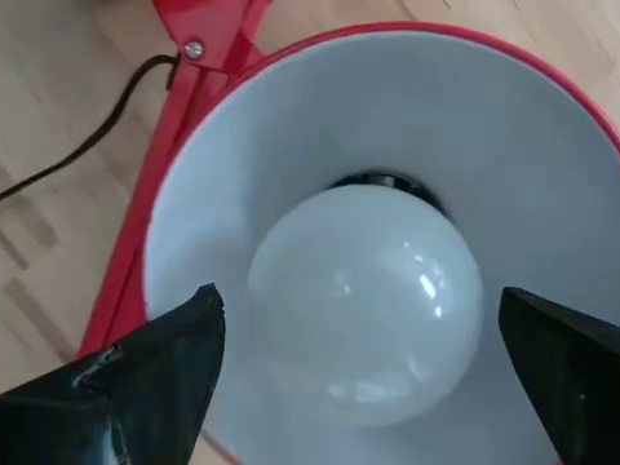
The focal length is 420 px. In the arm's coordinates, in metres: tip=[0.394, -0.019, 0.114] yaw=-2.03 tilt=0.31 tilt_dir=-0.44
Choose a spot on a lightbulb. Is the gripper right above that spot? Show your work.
Lightbulb: at (366, 304)
Spot straight below the gripper: (365, 306)
Error right in the picture ≈ 0.000 m
Error up in the picture ≈ 0.002 m
Picture right, in the arm's axes = (cos(yaw), sin(yaw)) = (cos(-2.03), sin(-2.03)) = (-0.443, -0.896)
Picture up, in the arm's axes = (-sin(yaw), cos(yaw)) = (0.896, -0.443)
Move = error right × picture right + error up × picture up = 0.000 × (-0.443, -0.896) + 0.002 × (0.896, -0.443) = (0.002, -0.001) m
Target = tip + move = (0.394, -0.019) + (0.002, -0.001) = (0.396, -0.020) m
Length of the move = √(0.002² + (-0.001)²) = 0.002 m
Lined up (within 0.02 m)? 0.002 < 0.02, so yes
